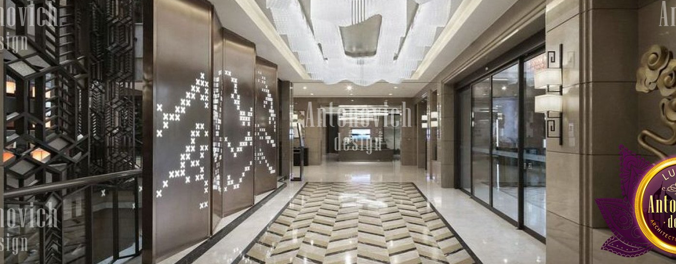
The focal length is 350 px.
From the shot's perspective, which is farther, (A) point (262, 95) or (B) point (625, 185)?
(A) point (262, 95)

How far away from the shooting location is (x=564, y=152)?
10.0 ft

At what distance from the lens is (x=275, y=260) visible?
402 cm

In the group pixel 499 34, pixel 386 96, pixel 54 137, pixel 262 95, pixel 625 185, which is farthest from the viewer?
pixel 386 96

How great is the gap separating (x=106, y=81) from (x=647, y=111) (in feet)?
18.0

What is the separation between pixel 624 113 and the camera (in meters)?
2.69

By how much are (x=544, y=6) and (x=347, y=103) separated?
39.3ft

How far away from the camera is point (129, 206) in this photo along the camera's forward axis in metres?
7.83

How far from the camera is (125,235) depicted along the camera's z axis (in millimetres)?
5875

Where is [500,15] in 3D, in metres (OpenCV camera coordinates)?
(2.13, -1.51, 4.45)

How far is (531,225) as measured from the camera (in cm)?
473

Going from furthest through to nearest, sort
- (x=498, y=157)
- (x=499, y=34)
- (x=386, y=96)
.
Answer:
(x=386, y=96)
(x=498, y=157)
(x=499, y=34)

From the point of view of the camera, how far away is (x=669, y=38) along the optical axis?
8.04 feet

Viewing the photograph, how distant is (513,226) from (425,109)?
9.14 m

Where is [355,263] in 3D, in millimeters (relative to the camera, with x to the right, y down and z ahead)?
(200, 1432, 3883)

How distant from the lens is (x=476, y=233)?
186 inches

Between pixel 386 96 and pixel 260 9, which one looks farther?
pixel 386 96

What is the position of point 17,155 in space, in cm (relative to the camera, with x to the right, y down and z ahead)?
(-237, 17, 278)

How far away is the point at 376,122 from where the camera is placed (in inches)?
781

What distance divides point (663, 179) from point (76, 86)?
15.6 ft

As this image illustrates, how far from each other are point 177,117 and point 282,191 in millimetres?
4706

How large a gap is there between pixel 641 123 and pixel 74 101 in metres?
4.87

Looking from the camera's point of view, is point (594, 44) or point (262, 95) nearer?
point (594, 44)
